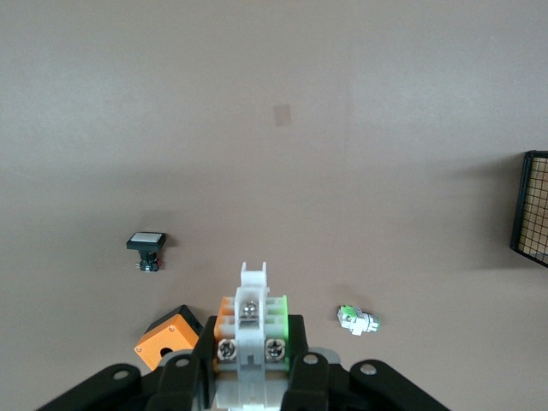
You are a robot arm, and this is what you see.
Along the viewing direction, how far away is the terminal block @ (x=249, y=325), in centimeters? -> The terminal block @ (x=249, y=325) sits 12.7 centimetres from the camera.
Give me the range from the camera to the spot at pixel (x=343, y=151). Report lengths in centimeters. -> The z-distance from the camera to the spot at pixel (x=343, y=151) is 49.7 centimetres.
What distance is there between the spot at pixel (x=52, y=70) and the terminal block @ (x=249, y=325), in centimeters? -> The distance of the spot at pixel (x=52, y=70) from the terminal block @ (x=249, y=325) is about 52.4 centimetres.
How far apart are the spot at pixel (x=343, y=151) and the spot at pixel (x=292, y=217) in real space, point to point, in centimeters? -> Straight-line distance, the spot at pixel (x=343, y=151) to the spot at pixel (x=292, y=217): 12.6 centimetres.
